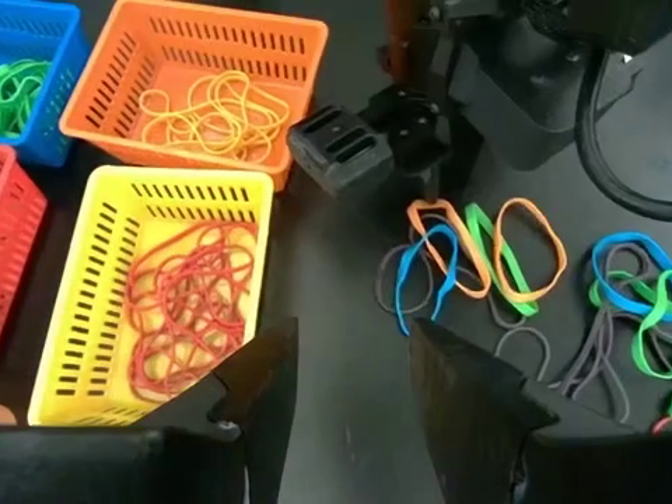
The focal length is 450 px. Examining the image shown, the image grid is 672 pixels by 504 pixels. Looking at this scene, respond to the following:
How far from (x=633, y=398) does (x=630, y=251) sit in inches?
3.60

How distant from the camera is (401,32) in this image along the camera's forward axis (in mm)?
210

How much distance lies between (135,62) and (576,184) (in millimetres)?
325

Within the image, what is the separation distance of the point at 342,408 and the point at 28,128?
0.266m

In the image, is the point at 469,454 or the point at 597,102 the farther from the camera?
the point at 597,102

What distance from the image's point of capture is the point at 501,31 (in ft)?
0.646

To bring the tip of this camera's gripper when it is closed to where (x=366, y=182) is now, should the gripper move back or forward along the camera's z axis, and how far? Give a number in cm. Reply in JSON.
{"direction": "forward", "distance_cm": 11.4}

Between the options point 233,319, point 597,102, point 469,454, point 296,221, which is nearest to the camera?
point 469,454

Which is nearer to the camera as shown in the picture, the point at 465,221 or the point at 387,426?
the point at 387,426

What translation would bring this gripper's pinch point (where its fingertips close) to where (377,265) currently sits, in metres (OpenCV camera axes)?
(0.021, -0.011, 0.192)

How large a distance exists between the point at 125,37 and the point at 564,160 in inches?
12.61

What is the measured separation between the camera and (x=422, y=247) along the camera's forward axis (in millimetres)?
303

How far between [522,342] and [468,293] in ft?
0.144

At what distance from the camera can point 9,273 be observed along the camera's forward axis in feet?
0.959

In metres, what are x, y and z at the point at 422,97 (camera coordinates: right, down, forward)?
(0.044, -0.080, 0.237)

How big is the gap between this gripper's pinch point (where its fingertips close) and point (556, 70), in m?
0.152

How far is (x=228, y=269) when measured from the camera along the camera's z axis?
0.976 ft

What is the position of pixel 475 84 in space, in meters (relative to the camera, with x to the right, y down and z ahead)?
(0.062, -0.075, 0.206)

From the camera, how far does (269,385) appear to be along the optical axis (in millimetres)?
69

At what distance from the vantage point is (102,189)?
271mm

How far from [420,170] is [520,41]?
0.077 meters

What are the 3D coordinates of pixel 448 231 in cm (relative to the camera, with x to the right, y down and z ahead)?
(7.4, -1.3, 30.2)

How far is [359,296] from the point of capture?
0.970ft

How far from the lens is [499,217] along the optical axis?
0.981 feet

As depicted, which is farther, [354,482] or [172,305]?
[172,305]

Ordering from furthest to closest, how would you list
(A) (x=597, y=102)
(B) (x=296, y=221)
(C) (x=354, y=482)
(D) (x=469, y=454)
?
(B) (x=296, y=221), (C) (x=354, y=482), (A) (x=597, y=102), (D) (x=469, y=454)

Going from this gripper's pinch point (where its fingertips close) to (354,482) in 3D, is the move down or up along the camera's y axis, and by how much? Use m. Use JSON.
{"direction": "down", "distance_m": 0.114}
